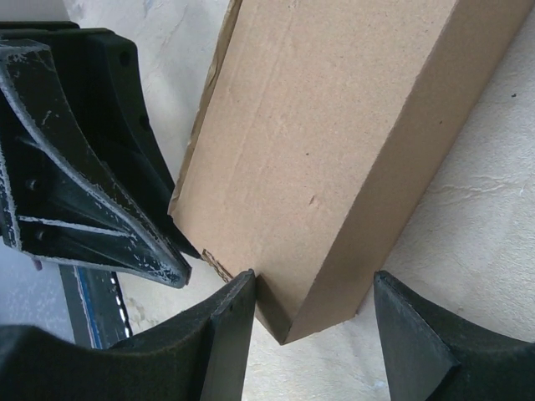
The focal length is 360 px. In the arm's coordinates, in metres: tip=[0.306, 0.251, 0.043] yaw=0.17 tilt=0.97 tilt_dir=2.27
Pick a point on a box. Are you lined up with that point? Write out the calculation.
Box: at (342, 95)
Spot straight below the gripper: (316, 269)
Gap right in the picture ≈ 0.023 m
Gap up in the picture ≈ 0.063 m
Picture right, in the arm's axes = (cos(yaw), sin(yaw)) = (cos(0.17), sin(0.17)) = (0.986, 0.169)
Picture up, in the arm's axes = (-sin(yaw), cos(yaw)) = (-0.169, 0.986)
Move = gap right × picture right + gap up × picture up = 0.023 × (0.986, 0.169) + 0.063 × (-0.169, 0.986) = (0.012, 0.066) m
Target = tip + move = (0.306, 0.251) + (0.012, 0.066) = (0.318, 0.317) m
Distance to move = √(0.012² + 0.066²) = 0.067 m
Lined up (within 0.02 m)? 0.067 ≥ 0.02, so no
